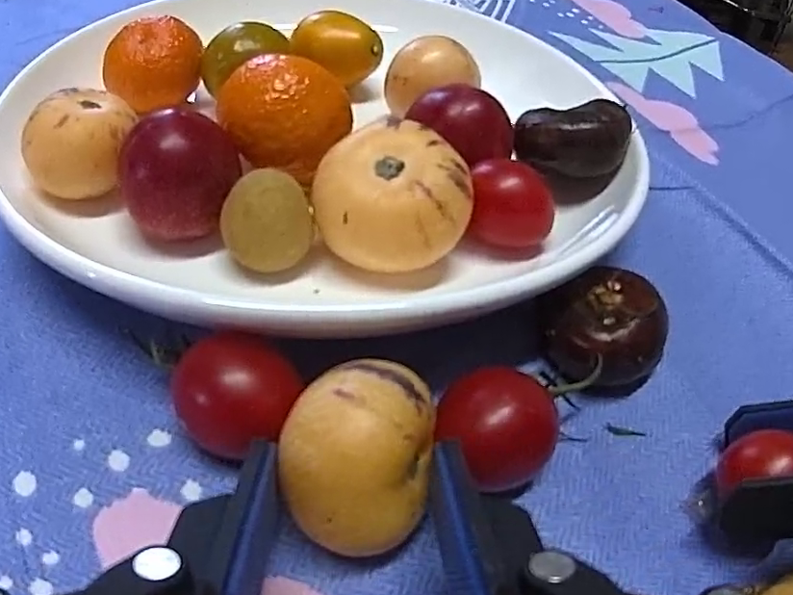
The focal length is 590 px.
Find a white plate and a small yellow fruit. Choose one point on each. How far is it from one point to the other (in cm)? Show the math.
White plate: at (376, 305), depth ≈ 12.9 cm
Small yellow fruit: at (354, 449), depth ≈ 10.9 cm
Difference in the image plane ≈ 2.7 cm
Depth difference = 12.9 − 10.9 = 2.0 cm
Total distance = √(difference in the image plane² + depth difference²) = √(2.7² + 2.0²) = 3.4 cm
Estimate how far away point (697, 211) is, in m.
0.23
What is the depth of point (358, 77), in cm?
24.5
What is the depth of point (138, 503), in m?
0.13
